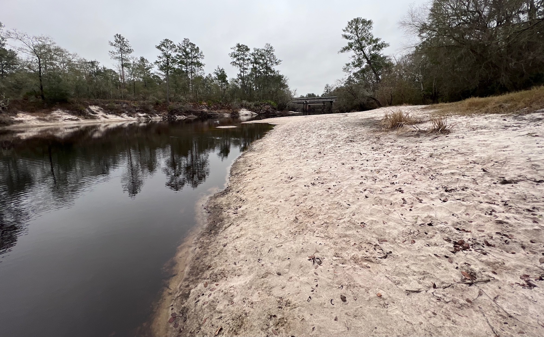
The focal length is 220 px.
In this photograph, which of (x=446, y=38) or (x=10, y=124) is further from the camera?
(x=10, y=124)

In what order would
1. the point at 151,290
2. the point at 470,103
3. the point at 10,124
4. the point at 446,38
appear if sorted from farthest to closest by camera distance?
the point at 10,124 > the point at 446,38 > the point at 470,103 > the point at 151,290

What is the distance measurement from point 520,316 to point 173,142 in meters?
20.3

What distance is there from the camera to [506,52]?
1568cm

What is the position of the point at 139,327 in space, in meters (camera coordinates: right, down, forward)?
(-1.89, 2.26, 3.19)

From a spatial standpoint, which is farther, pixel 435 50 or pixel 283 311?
pixel 435 50

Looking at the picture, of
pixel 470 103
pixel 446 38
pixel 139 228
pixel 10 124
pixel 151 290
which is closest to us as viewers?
pixel 151 290

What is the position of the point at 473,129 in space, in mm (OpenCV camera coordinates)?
(6938, -1351, 7664)

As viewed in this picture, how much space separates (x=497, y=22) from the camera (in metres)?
15.7

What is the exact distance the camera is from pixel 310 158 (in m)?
8.55

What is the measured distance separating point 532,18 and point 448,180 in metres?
18.0

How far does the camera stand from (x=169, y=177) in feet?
33.6

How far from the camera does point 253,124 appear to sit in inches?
1310

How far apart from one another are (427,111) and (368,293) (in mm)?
16612

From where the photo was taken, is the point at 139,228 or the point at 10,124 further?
the point at 10,124

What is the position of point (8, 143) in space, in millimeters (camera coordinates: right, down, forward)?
(-20618, -1972, 17438)

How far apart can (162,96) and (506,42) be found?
5628cm

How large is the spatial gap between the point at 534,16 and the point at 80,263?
24933 mm

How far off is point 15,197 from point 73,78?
43.1 m

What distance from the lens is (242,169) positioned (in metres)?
10.2

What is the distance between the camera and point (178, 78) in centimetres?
5675

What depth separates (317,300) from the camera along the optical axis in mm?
2807

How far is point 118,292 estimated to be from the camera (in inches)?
150
